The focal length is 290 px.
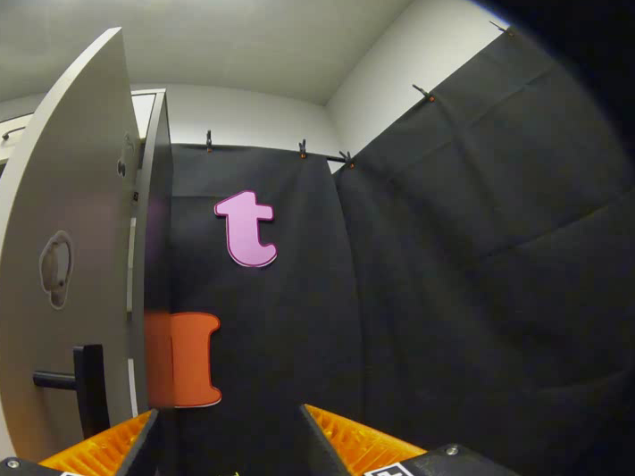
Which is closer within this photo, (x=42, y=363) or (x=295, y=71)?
(x=42, y=363)

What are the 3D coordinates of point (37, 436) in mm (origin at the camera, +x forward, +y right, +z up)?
(51, -124, -108)

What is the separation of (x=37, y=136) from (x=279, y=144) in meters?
1.734

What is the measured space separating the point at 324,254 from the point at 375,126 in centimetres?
116.5

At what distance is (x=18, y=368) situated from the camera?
0.059 m

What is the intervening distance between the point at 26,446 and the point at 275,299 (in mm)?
780

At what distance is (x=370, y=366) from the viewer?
0.802 meters

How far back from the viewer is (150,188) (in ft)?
1.157

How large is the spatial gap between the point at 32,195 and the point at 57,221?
37mm

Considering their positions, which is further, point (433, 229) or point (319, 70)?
point (319, 70)

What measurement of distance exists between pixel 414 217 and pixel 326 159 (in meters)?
0.518

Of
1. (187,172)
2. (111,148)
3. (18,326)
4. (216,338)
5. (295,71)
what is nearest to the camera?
(18,326)

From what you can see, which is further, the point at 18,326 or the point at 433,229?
the point at 433,229

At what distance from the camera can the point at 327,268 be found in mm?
921

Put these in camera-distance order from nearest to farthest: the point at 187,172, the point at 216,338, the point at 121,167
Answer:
the point at 121,167 < the point at 216,338 < the point at 187,172

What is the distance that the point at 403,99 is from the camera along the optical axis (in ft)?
4.727

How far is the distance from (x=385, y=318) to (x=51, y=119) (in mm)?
887

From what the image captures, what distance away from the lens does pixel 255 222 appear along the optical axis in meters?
0.892

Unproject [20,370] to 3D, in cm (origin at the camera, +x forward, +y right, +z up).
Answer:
(6.1, -12.8, -6.6)

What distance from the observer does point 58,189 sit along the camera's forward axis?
0.395 feet

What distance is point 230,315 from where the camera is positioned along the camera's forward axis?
2.430ft

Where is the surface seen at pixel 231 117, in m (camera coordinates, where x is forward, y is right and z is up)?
(1.670, -0.487, 0.915)

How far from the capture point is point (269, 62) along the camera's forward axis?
1.709m
